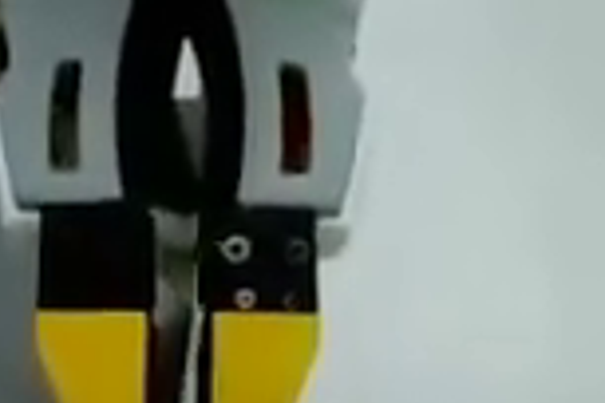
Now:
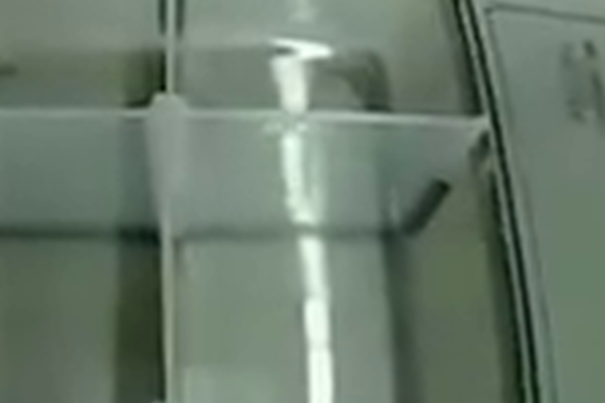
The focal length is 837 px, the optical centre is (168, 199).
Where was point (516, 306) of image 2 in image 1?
out of view
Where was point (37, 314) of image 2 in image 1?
out of view
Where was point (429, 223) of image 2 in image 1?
out of view
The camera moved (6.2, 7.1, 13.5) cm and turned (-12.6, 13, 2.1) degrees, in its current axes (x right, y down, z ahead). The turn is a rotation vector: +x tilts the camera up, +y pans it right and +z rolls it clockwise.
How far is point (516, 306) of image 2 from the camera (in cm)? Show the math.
In image 1: out of view, so can't triangulate
Depth by eye ≈ 13.4 cm
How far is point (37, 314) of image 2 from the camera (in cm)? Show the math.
In image 1: out of view, so can't triangulate
Depth by eye ≈ 17.8 cm
